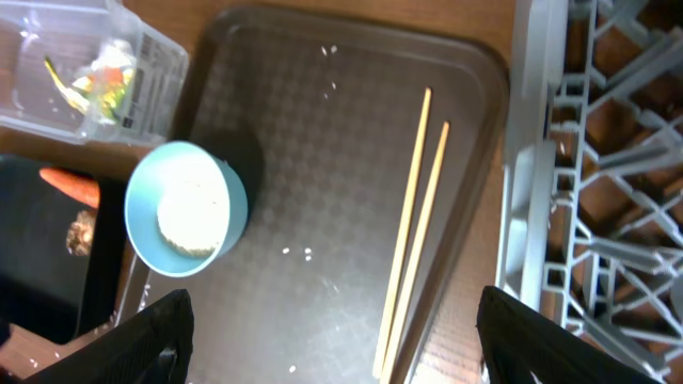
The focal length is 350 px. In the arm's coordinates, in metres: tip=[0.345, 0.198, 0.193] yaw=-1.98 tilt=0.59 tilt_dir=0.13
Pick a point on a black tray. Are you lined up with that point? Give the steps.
Black tray: at (314, 138)
Spot straight below the gripper: (418, 250)
Error right in the image ≈ -0.093 m
Error up in the image ≈ 0.098 m
Image right, in the arm's axes = (cos(yaw), sin(yaw)) = (cos(-1.98), sin(-1.98)) = (-0.398, -0.917)
Image up, in the arm's axes = (-sin(yaw), cos(yaw)) = (0.917, -0.398)
Move = error right * image right + error up * image up = -0.093 * (-0.398, -0.917) + 0.098 * (0.917, -0.398) = (0.127, 0.046) m
Target = tip + move = (0.345, 0.198) + (0.127, 0.046) = (0.472, 0.244) m
Length of the move = sqrt(0.127^2 + 0.046^2) = 0.135 m
Lined up (within 0.02 m)? 0.135 >= 0.02, so no
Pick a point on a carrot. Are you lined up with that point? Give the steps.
Carrot: at (79, 187)
Spot straight below the gripper: (418, 250)
Error right in the image ≈ -0.364 m
Error up in the image ≈ 0.058 m
Image right, in the arm's axes = (cos(yaw), sin(yaw)) = (cos(-1.98), sin(-1.98)) = (-0.398, -0.917)
Image up, in the arm's axes = (-sin(yaw), cos(yaw)) = (0.917, -0.398)
Move = error right * image right + error up * image up = -0.364 * (-0.398, -0.917) + 0.058 * (0.917, -0.398) = (0.198, 0.311) m
Target = tip + move = (0.345, 0.198) + (0.198, 0.311) = (0.543, 0.509) m
Length of the move = sqrt(0.198^2 + 0.311^2) = 0.369 m
Lined up (within 0.02 m)? 0.369 >= 0.02, so no
